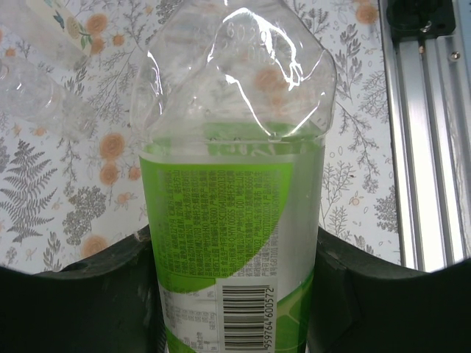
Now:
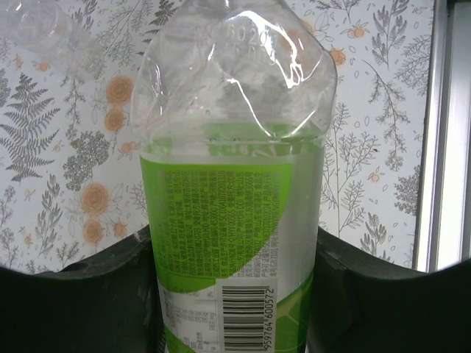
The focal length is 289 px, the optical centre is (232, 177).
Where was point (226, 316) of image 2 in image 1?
moved
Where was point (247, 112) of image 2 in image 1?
moved
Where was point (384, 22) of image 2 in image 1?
[342, 63]
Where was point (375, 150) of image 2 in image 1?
[352, 176]
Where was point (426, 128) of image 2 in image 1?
[394, 151]
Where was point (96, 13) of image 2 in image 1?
[86, 80]
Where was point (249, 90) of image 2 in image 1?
moved
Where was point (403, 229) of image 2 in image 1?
[389, 247]
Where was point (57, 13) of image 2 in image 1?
[53, 86]
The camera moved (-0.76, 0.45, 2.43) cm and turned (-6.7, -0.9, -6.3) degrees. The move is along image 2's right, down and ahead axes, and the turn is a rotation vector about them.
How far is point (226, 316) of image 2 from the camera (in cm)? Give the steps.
In image 1: it moved, so can't triangulate
Depth ≈ 8.1 cm
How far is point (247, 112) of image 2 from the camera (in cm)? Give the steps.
In image 1: it moved, so can't triangulate
Depth ≈ 6.7 cm
